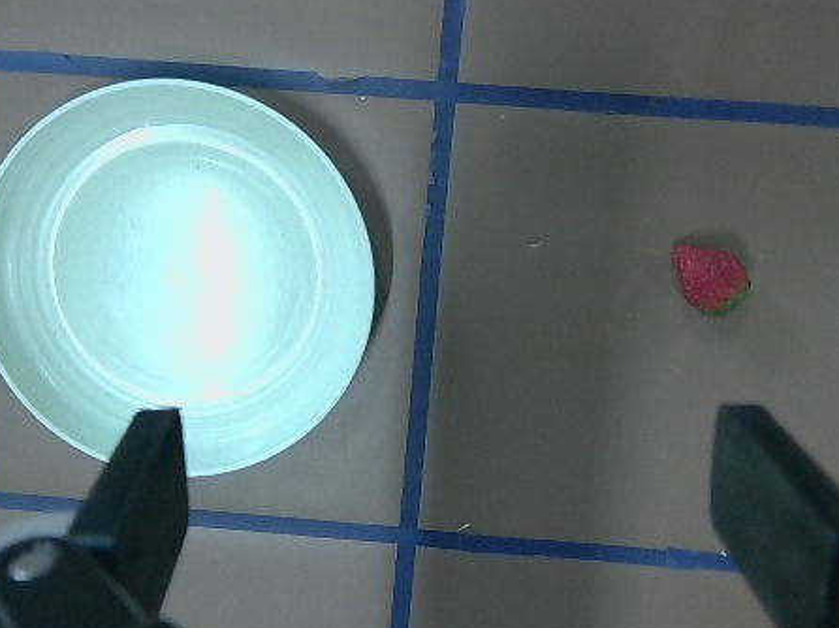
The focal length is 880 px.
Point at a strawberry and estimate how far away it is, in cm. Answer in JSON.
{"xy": [713, 279], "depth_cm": 41.0}
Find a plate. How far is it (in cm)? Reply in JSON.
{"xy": [174, 256], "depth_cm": 44.1}
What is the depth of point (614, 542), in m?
0.465
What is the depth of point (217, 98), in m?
0.412
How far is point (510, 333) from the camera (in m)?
0.447
